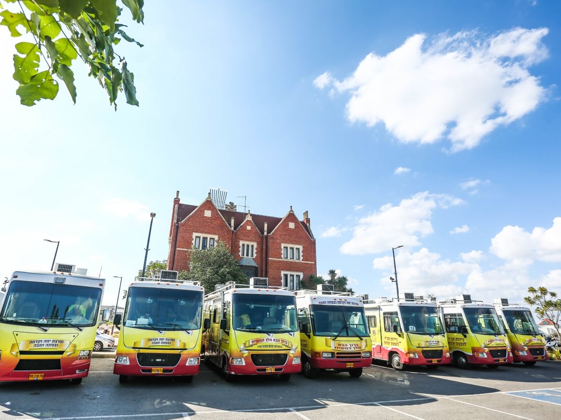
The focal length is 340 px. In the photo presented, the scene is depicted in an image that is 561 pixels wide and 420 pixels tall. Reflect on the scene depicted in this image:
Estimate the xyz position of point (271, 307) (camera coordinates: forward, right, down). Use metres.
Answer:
(11.87, -0.32, 3.46)

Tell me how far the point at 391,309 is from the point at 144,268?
16.1m

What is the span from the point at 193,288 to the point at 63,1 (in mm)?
10882

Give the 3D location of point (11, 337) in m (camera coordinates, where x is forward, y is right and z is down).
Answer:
(8.50, -6.84, 3.25)

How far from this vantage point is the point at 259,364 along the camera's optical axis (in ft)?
35.2

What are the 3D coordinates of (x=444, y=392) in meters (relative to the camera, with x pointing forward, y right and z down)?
(10.35, 4.99, 5.60)

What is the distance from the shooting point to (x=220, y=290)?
14216 millimetres

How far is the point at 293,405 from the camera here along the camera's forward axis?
27.8ft

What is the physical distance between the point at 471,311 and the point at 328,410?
12.0m

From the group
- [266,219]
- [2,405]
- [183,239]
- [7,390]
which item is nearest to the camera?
[2,405]

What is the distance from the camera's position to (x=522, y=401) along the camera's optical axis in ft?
30.8

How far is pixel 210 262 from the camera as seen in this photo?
27786mm

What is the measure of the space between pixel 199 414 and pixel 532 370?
16.6 meters

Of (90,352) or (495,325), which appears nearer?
(90,352)

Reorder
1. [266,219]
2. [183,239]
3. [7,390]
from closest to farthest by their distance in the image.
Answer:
[7,390]
[183,239]
[266,219]

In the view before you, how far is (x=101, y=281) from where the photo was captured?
10.4 metres

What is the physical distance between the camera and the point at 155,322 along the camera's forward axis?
33.7 ft

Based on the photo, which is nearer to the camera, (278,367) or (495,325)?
(278,367)

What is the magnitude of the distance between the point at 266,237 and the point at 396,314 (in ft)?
74.5

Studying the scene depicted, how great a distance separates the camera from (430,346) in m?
14.6

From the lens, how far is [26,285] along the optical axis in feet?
30.6

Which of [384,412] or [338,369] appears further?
[338,369]

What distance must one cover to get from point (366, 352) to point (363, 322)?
114 cm
